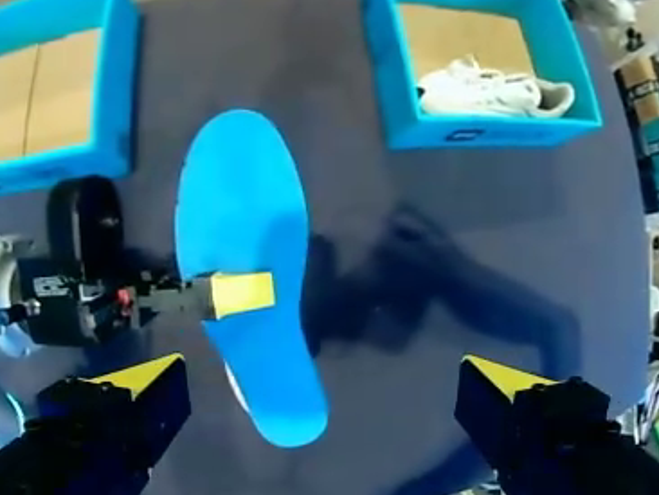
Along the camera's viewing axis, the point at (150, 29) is 53 centimetres out.
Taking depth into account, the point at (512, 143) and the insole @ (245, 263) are 55 centimetres apart.
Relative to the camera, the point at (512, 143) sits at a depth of 60 centimetres.
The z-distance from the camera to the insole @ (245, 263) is 24 centimetres.
